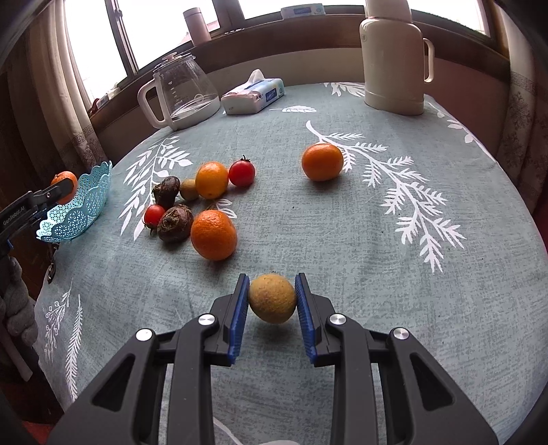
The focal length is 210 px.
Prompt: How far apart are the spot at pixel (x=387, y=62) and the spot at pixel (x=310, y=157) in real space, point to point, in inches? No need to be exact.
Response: about 11 in

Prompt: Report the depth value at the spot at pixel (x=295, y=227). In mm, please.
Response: about 175 mm

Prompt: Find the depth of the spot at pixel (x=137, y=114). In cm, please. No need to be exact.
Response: about 69 cm

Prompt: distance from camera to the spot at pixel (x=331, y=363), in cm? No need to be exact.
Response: about 6 cm

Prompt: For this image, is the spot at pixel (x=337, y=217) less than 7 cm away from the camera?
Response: no

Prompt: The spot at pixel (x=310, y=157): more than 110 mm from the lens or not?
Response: yes

